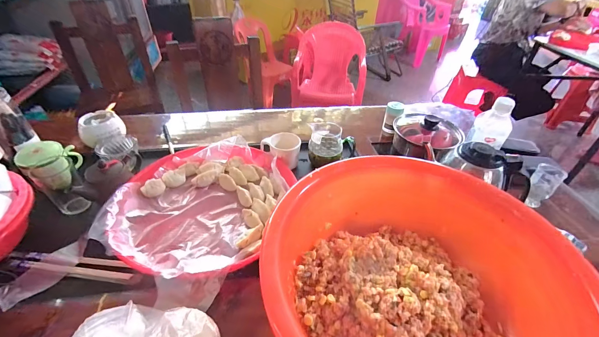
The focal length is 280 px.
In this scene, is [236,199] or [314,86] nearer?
[236,199]

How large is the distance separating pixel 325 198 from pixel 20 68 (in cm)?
238.5

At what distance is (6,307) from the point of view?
0.43 m

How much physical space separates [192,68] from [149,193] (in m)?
0.95

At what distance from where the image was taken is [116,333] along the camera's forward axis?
321 millimetres

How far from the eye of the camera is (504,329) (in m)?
0.41

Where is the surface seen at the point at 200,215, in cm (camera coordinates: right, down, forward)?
(-20.6, 9.8, 58.7)

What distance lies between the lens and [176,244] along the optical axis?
523 millimetres

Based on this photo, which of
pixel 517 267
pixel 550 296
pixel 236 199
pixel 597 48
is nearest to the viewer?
pixel 550 296

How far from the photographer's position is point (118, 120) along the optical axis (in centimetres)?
74.5

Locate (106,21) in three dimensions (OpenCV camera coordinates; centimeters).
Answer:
(-109.4, -83.5, 159.8)

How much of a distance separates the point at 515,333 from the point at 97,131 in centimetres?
92.3

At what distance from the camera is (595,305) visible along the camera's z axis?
318 millimetres

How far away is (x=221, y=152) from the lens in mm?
660

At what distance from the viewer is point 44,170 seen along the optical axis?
565 mm

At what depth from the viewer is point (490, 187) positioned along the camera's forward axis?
1.490 ft

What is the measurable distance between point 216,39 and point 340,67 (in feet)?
3.26

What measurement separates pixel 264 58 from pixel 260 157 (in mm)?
2179

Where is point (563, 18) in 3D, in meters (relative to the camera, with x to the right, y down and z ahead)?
(1.433, -0.817, 1.533)

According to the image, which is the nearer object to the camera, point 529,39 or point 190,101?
point 190,101

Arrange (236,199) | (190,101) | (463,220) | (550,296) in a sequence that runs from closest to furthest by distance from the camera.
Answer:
(550,296), (463,220), (236,199), (190,101)

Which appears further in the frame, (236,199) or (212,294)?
(236,199)

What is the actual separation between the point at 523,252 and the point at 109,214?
0.69 metres
